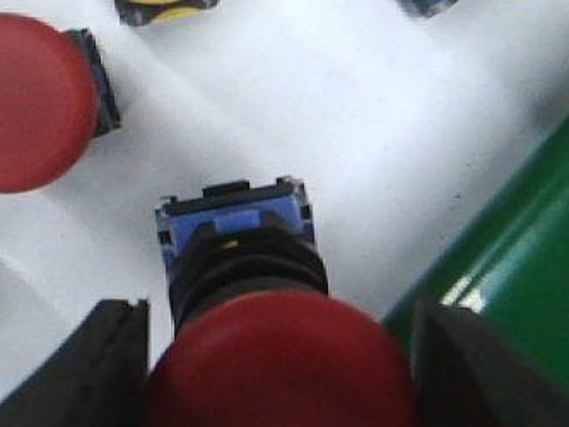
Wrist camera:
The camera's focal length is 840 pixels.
Report the depth value at the spot at pixel x=52, y=270. Round it. Answer: Estimated at 26 centimeters.
Find the real distance, not the image one, between the spot at pixel x=552, y=216 and the spot at pixel x=330, y=144. Round it. Answer: Best guess: 8 centimeters.
Which object has the greater depth, the spot at pixel x=178, y=298 or the spot at pixel x=330, y=144? Answer: I think the spot at pixel x=330, y=144.
